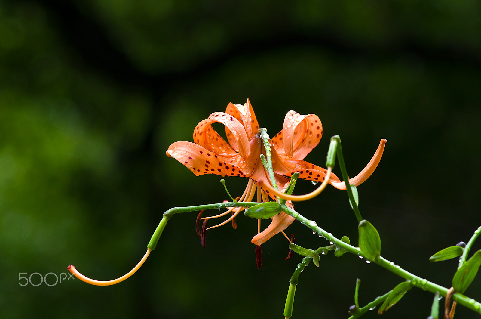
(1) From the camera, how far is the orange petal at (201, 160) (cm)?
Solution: 23.3
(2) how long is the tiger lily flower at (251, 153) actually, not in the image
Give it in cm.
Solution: 9.6
